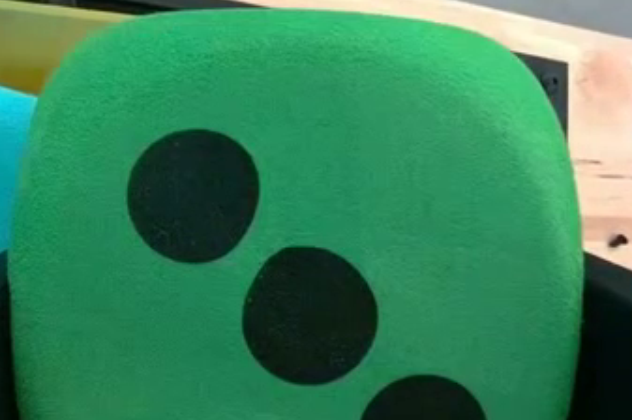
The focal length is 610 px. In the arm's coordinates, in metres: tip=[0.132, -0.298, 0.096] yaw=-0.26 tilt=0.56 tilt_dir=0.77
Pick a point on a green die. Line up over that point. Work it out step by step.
Green die: pixel (297, 237)
Where the gripper would land: (296, 267)
Gap right in the picture ≈ -0.013 m
Gap up in the picture ≈ 0.006 m
Picture right, in the arm's axes = (cos(yaw), sin(yaw)) = (cos(-0.26), sin(-0.26)) = (0.966, -0.257)
Picture up, in the arm's axes = (-sin(yaw), cos(yaw)) = (0.257, 0.966)
Move = gap right × picture right + gap up × picture up = -0.013 × (0.966, -0.257) + 0.006 × (0.257, 0.966) = (-0.011, 0.009) m
Goal = tip + move = (0.132, -0.298) + (-0.011, 0.009) = (0.121, -0.289) m
Length of the move = √((-0.011)² + 0.009²) = 0.014 m
Lined up before the move (within 0.02 m)? 0.014 < 0.02, so yes
